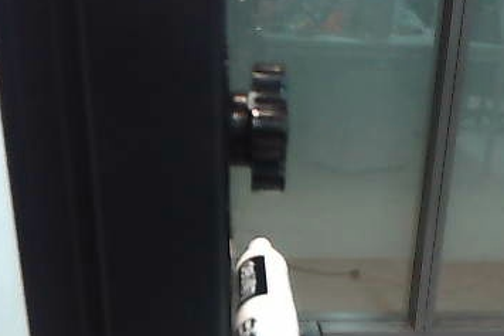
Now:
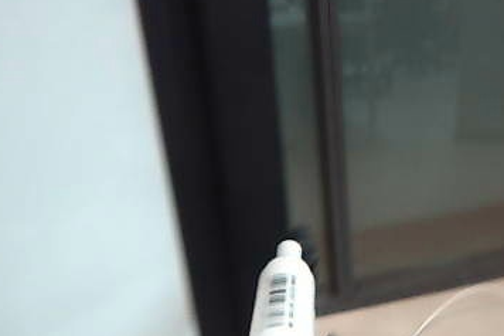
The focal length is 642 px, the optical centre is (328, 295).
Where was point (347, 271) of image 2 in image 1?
[428, 304]
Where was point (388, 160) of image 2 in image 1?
[495, 193]
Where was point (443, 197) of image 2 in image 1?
out of view
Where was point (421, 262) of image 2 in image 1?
out of view
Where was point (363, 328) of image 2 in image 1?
out of view
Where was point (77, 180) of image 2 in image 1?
out of view
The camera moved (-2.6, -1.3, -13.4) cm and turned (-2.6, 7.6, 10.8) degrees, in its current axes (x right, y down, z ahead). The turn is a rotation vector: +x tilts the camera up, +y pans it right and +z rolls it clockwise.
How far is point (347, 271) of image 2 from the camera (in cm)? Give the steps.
Match in image 1: (428, 304)
Lens distortion: small
Corrected for the turn = (428, 304) rotated by (2.6, -7.6, -10.8) degrees = (340, 264)
Disparity in x = 340 - 347 = -7 px, too small to triangulate
Estimated depth ≈ 200.3 cm
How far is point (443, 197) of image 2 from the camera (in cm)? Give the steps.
Match in image 1: out of view, so can't triangulate
Estimated depth ≈ 199.2 cm
